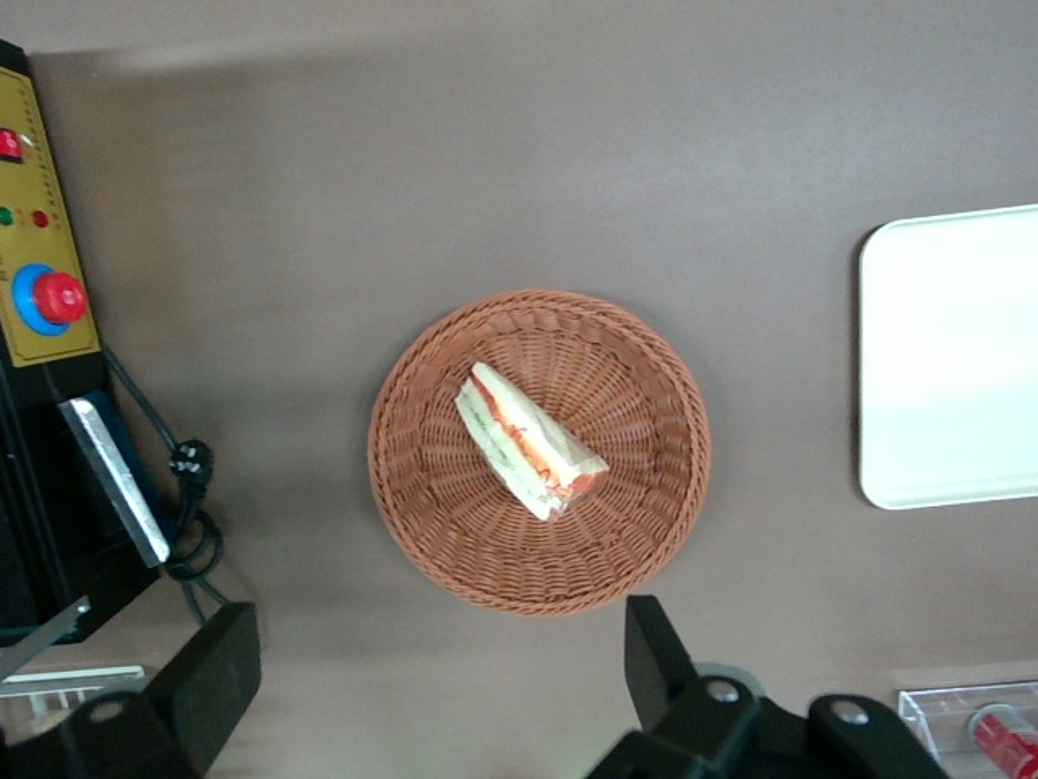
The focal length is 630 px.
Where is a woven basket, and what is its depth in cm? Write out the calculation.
Position in the image: (633, 390)
Edge pixels: (367, 452), (709, 452)
Size in the image = 709 - 367 = 342 px
True size ≈ 29.5 cm
Distance = focal length · true size / size in the image = 630 · 29.5 / 342 = 54.3 cm
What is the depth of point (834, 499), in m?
0.599
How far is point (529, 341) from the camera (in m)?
0.564
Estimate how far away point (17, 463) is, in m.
0.481
